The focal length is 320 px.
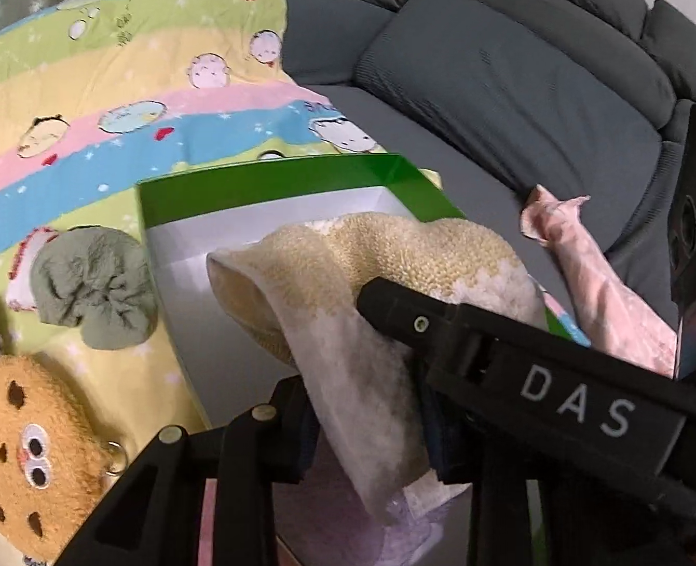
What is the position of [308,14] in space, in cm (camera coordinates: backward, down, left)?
(-48.1, -54.9, 9.8)

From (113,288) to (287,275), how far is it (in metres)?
0.13

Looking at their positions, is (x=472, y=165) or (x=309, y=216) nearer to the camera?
(x=309, y=216)

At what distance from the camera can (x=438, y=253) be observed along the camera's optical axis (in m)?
0.11

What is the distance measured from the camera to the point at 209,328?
180 mm

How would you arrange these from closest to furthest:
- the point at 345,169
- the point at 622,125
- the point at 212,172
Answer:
the point at 212,172 < the point at 345,169 < the point at 622,125

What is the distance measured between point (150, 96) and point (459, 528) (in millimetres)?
600

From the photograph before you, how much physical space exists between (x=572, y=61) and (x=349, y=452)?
0.80m

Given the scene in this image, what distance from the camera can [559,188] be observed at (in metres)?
0.46

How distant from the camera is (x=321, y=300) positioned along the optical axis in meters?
0.10

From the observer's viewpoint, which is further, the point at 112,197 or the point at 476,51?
the point at 476,51

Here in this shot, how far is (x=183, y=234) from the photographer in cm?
18.0

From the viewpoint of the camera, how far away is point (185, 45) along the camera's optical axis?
0.36m

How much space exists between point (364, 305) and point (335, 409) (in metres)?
0.03

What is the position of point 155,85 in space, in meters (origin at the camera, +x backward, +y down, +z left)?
(-0.360, -0.301, 0.310)

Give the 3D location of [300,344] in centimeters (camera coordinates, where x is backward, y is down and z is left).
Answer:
(-9.0, 1.8, 1.4)

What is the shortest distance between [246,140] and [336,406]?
32.9 centimetres

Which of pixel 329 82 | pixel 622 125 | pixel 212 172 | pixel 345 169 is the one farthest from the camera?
pixel 329 82

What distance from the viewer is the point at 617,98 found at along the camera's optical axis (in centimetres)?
40.6

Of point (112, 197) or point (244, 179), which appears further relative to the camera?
point (112, 197)

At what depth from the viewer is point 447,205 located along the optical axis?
227 millimetres

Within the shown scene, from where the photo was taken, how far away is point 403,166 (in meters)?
0.25

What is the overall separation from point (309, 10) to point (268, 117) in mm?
356
